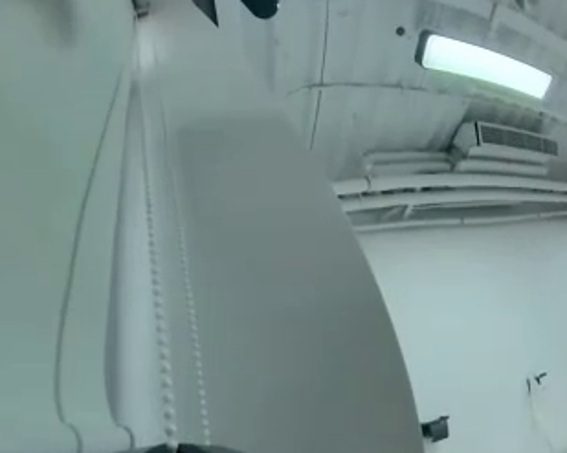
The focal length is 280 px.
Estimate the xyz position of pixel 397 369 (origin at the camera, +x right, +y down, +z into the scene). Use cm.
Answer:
(8.9, 9.6, 19.1)

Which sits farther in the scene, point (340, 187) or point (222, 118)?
point (340, 187)

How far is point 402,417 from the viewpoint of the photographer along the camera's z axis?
0.170 metres

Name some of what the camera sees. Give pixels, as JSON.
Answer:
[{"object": "bead chain", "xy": [167, 367]}]

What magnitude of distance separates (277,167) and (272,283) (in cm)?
13.9

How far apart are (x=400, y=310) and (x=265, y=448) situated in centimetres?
216.4

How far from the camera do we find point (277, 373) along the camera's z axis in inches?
6.97

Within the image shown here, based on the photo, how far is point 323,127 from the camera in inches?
79.36

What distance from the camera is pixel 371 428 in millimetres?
162

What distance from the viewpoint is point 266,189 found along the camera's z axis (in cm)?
28.9

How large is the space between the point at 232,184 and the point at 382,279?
2.141m

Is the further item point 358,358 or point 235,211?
point 235,211

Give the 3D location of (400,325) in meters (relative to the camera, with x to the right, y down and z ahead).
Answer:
(0.876, 0.652, 1.993)

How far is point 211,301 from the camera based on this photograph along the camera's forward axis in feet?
0.672

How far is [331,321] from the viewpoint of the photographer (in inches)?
8.17

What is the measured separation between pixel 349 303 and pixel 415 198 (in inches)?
89.58

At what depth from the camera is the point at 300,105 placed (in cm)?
184.1

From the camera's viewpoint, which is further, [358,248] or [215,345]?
[358,248]
